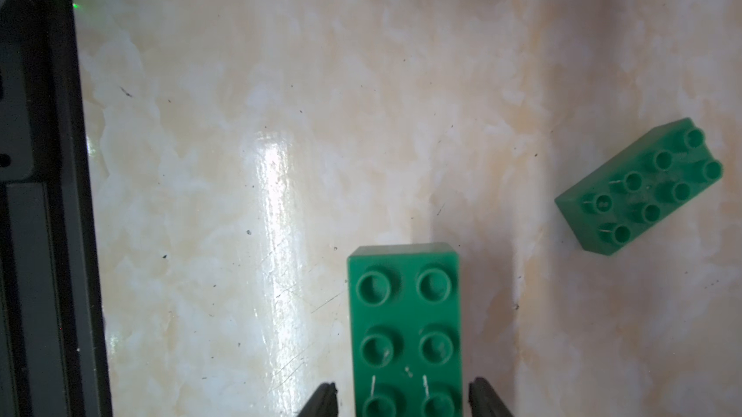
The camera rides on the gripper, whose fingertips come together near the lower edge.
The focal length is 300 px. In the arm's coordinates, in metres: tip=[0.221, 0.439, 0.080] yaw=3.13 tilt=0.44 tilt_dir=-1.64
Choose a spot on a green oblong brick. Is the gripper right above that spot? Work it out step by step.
Green oblong brick: at (407, 337)
Where the gripper would land: (406, 401)
Gap right in the picture ≈ 0.000 m
Gap up in the picture ≈ 0.023 m
Picture right, in the arm's axes = (cos(yaw), sin(yaw)) = (cos(3.13), sin(3.13)) = (-1.000, 0.012)
Picture up, in the arm's axes = (-sin(yaw), cos(yaw)) = (-0.012, -1.000)
Move = gap right × picture right + gap up × picture up = 0.000 × (-1.000, 0.012) + 0.023 × (-0.012, -1.000) = (0.000, -0.023) m
New position = tip + move = (0.221, 0.439) + (0.000, -0.023) = (0.221, 0.416) m
Distance to move = √(0.000² + (-0.023)²) = 0.023 m
Lined up (within 0.02 m)? 0.023 ≥ 0.02, so no
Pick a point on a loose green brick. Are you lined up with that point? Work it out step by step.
Loose green brick: at (639, 187)
Where the gripper would land: (406, 401)
Gap right in the picture ≈ 0.107 m
Gap up in the picture ≈ 0.070 m
Picture right, in the arm's axes = (cos(yaw), sin(yaw)) = (cos(3.13), sin(3.13)) = (-1.000, 0.012)
Picture up, in the arm's axes = (-sin(yaw), cos(yaw)) = (-0.012, -1.000)
Move = gap right × picture right + gap up × picture up = 0.107 × (-1.000, 0.012) + 0.070 × (-0.012, -1.000) = (-0.108, -0.069) m
New position = tip + move = (0.221, 0.439) + (-0.108, -0.069) = (0.113, 0.370) m
Distance to move = √((-0.108)² + (-0.069)²) = 0.128 m
Lined up (within 0.02 m)? 0.128 ≥ 0.02, so no
